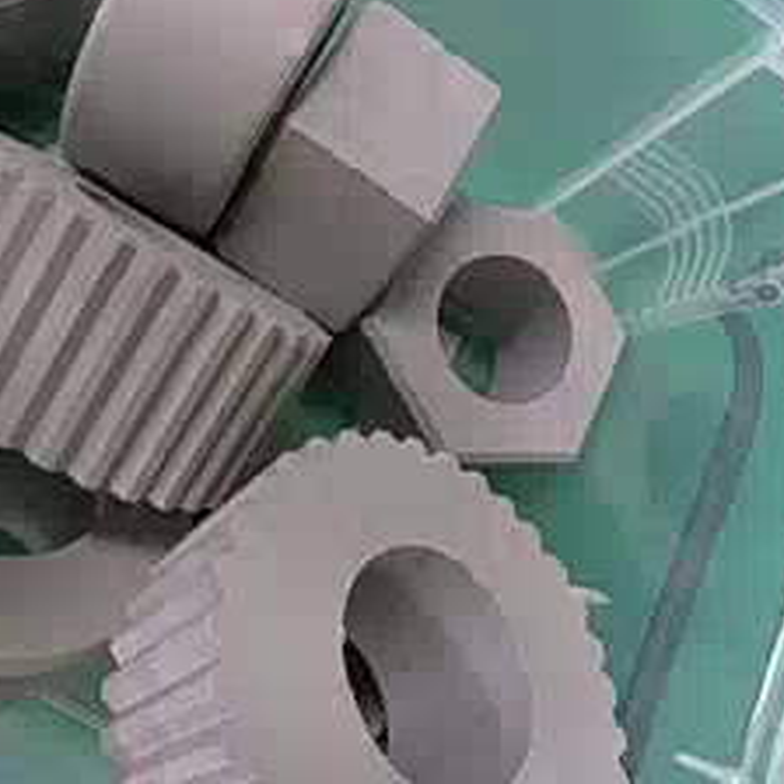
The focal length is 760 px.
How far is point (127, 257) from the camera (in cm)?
16.3
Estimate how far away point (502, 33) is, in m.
0.237
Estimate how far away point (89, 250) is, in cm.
16.2
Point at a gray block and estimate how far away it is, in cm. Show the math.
Location: (344, 201)
Edge pixels: (287, 118), (439, 219)
Apparent span = √((439 − 287)² + (219 − 118)²) = 182 px
Real span ≈ 4.7 cm
Depth = focal length × real span / apparent span = 760 × 4.7 / 182 = 19.6 cm
